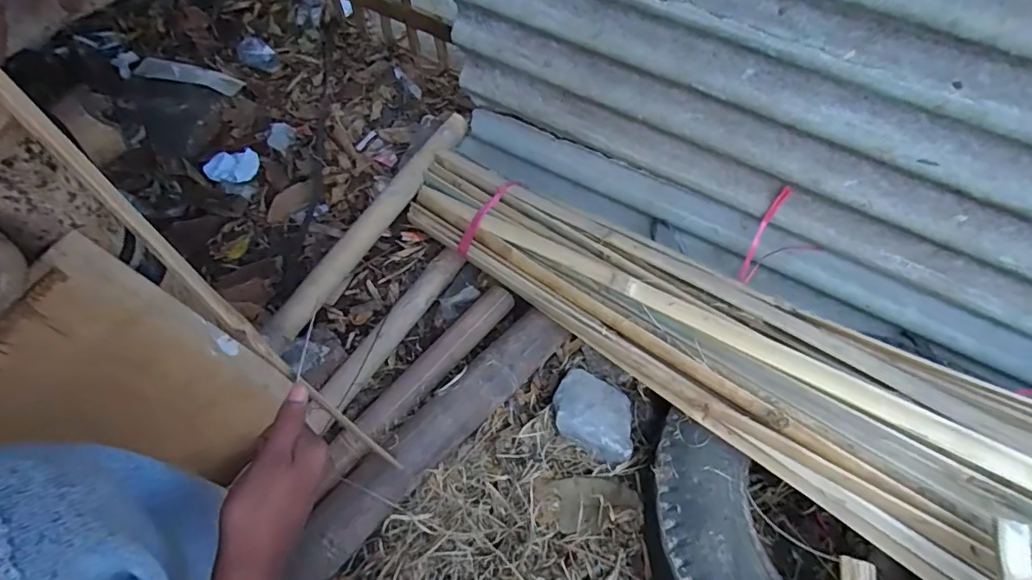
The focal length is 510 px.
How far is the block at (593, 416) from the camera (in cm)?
80.8
